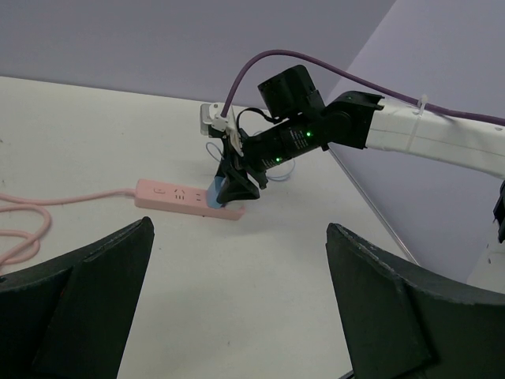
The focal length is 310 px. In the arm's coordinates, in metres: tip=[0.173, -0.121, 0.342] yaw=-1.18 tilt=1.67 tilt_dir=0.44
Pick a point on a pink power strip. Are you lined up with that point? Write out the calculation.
Pink power strip: at (153, 195)
Where the gripper would land if it went straight down: below the image
Error right in the image ≈ -0.034 m
Error up in the image ≈ 0.279 m
Image right, in the arm's axes = (cos(yaw), sin(yaw)) = (cos(-1.18), sin(-1.18)) = (0.381, -0.925)
Image up, in the arm's axes = (-sin(yaw), cos(yaw)) = (0.925, 0.381)
Move = error right · image right + error up · image up = -0.034 · (0.381, -0.925) + 0.279 · (0.925, 0.381) = (0.245, 0.138) m
Goal = tip + move = (0.173, -0.121) + (0.245, 0.138) = (0.418, 0.017) m
Distance to move = √(0.245² + 0.138²) = 0.281 m
Lined up (within 0.02 m)? 0.281 ≥ 0.02, so no
